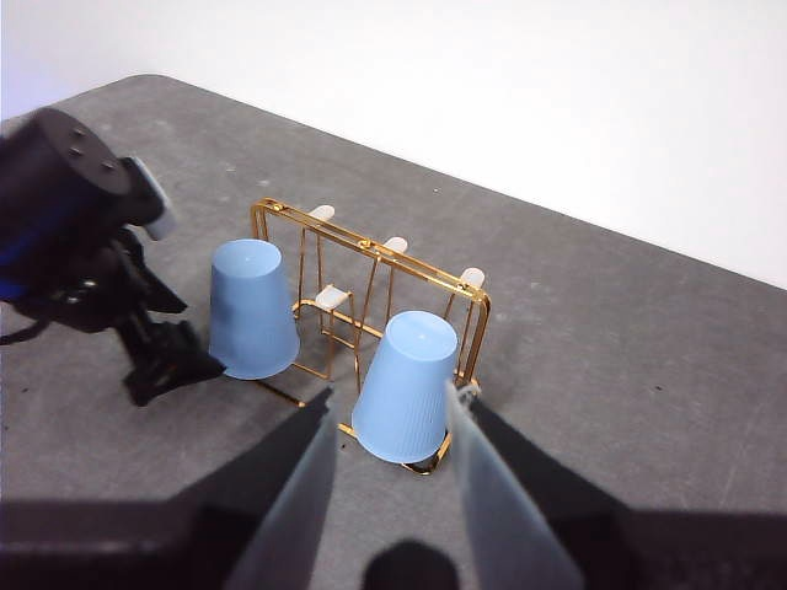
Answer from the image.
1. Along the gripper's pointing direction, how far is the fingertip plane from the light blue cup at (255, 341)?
About 0.307 m along the axis.
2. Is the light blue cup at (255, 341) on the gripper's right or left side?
Hmm, left.
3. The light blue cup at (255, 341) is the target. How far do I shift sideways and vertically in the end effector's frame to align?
You'd move 0.124 m left and 0.135 m down.
